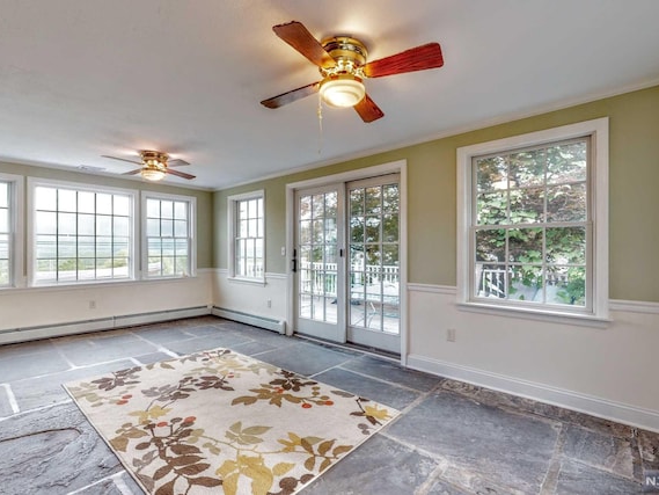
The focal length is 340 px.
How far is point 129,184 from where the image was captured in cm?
546

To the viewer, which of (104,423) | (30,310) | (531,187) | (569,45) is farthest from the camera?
(30,310)

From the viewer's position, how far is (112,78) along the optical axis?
91.9 inches

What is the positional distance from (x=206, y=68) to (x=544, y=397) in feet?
11.8

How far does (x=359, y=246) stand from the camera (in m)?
4.34

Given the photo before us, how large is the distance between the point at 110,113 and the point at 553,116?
377cm

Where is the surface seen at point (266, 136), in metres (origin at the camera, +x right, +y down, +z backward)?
(-0.66, -1.17, -3.56)

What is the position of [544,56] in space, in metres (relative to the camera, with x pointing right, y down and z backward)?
(1.35, -1.20, -2.13)

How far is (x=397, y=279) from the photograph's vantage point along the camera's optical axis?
3.98 m

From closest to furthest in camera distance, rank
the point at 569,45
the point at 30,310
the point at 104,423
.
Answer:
the point at 569,45, the point at 104,423, the point at 30,310

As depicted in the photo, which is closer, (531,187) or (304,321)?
(531,187)

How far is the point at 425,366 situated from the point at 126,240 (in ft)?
16.3

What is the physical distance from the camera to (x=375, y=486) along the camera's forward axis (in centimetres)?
183

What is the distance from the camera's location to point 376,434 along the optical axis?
7.66ft

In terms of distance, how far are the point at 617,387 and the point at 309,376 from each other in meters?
2.52

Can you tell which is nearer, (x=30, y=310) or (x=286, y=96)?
(x=286, y=96)

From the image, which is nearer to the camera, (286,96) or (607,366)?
(286,96)

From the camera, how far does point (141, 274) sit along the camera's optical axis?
5608mm

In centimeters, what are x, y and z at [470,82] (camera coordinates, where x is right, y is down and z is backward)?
(102, -119, -245)

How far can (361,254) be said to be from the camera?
4320 millimetres

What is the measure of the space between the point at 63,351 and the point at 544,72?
18.4 ft

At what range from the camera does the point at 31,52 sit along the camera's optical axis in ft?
6.62

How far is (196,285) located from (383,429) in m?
4.92
